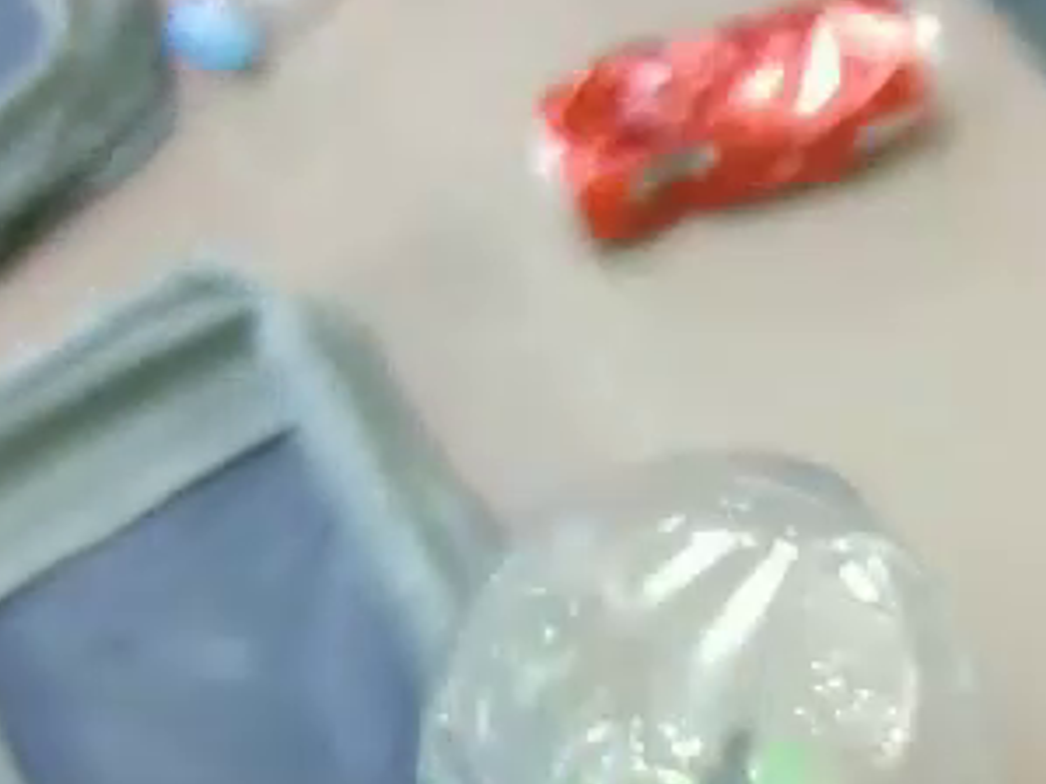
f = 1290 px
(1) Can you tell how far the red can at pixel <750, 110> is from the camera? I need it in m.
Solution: 0.376m or so.
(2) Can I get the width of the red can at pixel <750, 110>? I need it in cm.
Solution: It measures about 5.6cm.
